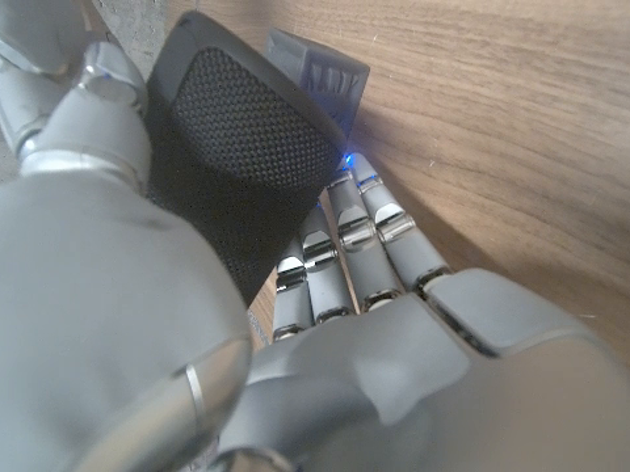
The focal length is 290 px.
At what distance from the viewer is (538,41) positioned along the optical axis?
0.128 metres

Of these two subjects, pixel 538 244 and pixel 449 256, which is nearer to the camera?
pixel 538 244

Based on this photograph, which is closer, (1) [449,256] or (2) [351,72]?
(1) [449,256]

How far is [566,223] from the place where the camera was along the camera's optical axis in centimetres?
12.5

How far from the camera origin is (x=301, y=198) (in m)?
0.113

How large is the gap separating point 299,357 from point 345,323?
1.3 cm

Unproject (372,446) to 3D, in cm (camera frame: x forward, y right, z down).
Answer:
(5.1, 1.0, 3.4)

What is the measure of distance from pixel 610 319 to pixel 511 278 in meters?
0.038

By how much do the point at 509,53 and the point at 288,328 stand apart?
0.505ft

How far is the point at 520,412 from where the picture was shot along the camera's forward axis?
0.048m

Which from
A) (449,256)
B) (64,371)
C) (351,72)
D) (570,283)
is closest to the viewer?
(64,371)

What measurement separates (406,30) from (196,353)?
0.674ft

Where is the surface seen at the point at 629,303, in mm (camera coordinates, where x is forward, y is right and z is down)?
(110, 124, 24)

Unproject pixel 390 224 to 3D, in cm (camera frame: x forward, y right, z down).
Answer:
(11.2, 2.9, -0.4)

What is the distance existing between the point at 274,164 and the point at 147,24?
763 millimetres

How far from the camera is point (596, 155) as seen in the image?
116mm

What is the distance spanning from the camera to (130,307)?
46 millimetres

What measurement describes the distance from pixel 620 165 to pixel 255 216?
142mm

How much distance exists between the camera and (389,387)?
5.7cm

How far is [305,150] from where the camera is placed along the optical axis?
105mm

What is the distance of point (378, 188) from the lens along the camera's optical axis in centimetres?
13.0

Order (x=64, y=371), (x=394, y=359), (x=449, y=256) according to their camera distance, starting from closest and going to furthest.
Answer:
(x=64, y=371)
(x=394, y=359)
(x=449, y=256)

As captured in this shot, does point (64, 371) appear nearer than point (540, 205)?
Yes
